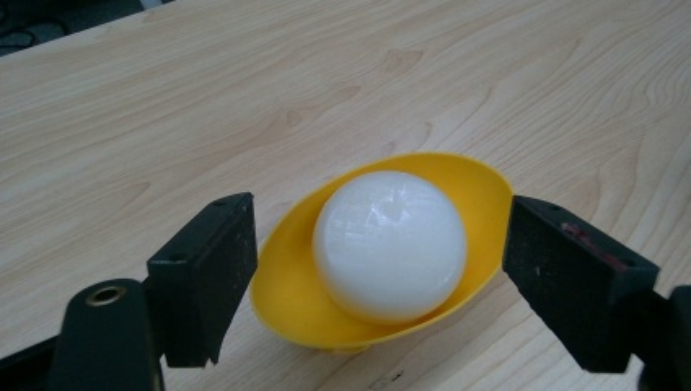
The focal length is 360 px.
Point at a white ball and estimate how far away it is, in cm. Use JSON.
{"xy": [390, 232], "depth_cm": 14.4}
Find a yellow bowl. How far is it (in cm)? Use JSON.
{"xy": [295, 310], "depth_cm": 15.2}
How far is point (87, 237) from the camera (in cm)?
20.7
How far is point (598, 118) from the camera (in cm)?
26.3
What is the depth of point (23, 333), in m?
0.180
